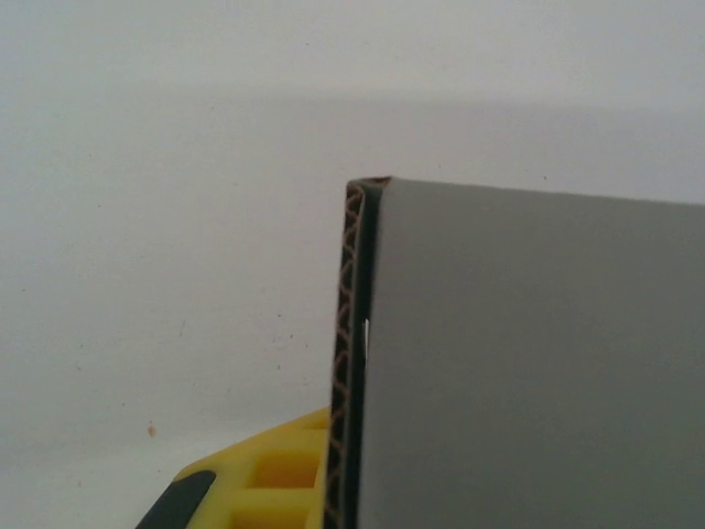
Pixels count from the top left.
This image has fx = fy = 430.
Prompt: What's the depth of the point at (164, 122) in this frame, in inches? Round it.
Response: about 7 inches

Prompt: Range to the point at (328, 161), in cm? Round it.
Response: about 20 centimeters

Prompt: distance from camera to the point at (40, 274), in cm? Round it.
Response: about 16 centimeters

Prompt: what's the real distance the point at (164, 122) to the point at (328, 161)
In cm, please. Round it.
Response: about 7 centimeters

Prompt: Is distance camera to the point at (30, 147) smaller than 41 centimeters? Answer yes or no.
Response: yes

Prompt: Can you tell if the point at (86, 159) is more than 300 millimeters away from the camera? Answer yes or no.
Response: no

